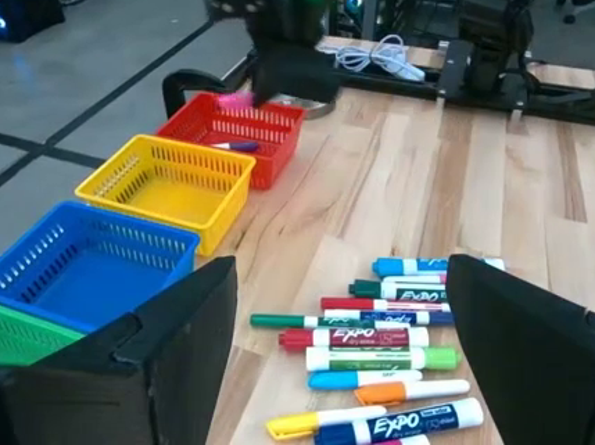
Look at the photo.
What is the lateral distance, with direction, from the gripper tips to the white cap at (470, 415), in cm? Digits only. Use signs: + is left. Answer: -10.7
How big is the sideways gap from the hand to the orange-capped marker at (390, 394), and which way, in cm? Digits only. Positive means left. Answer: -5.3
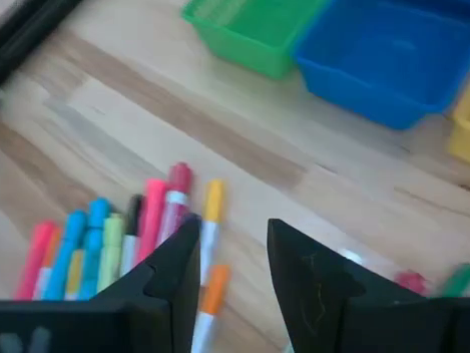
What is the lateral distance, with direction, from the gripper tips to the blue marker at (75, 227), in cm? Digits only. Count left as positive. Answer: 12.5
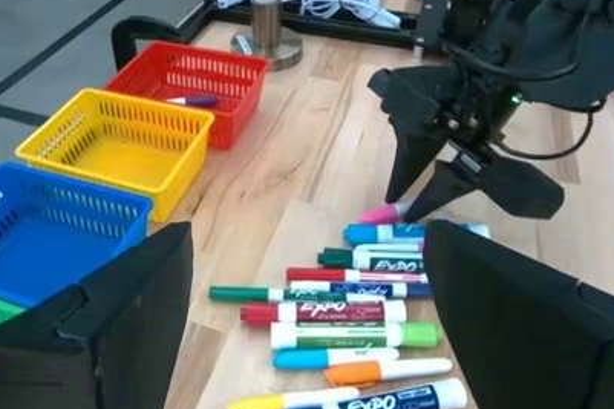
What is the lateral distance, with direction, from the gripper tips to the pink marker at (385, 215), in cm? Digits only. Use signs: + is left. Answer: -9.3
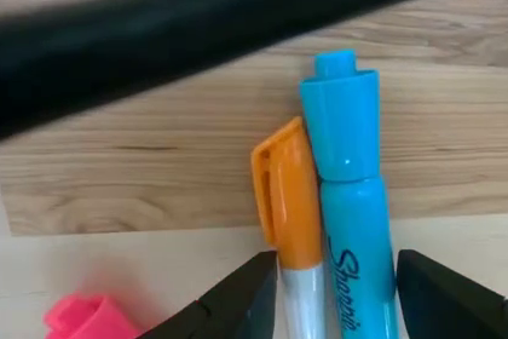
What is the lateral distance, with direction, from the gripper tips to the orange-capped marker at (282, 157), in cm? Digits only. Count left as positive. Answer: 1.5
